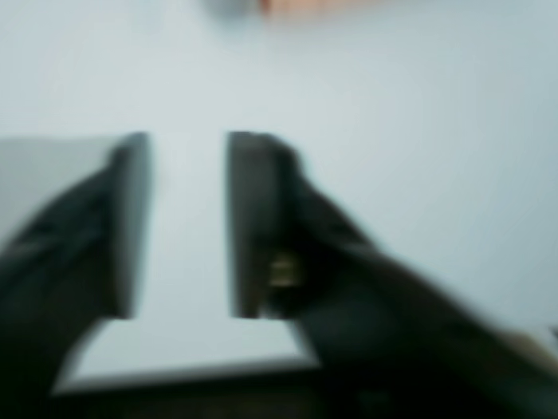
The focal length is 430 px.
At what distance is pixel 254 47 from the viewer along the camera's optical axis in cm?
13.0

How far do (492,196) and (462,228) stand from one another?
0.014 meters

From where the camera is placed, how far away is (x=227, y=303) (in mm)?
159

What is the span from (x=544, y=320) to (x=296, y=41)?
5.17 inches

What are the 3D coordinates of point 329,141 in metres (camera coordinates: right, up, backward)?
(0.015, 0.022, -0.143)

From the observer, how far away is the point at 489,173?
15.2cm

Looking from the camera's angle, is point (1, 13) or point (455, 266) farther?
point (455, 266)

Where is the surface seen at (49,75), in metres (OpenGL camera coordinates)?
(-0.072, 0.042, -0.124)

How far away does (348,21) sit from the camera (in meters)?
0.131

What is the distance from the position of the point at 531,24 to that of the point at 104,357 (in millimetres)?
181

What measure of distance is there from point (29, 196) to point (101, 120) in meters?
0.038

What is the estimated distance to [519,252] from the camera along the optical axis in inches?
6.42

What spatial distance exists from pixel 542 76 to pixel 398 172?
0.049 meters

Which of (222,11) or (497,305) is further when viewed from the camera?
(497,305)

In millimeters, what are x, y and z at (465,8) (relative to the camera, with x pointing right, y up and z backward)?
(53, 58, -134)

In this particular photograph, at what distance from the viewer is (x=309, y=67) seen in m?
0.134

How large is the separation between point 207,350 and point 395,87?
0.373 ft

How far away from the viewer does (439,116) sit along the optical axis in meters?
0.144

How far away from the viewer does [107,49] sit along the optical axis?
4.87 inches

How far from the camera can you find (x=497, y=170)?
0.499 ft
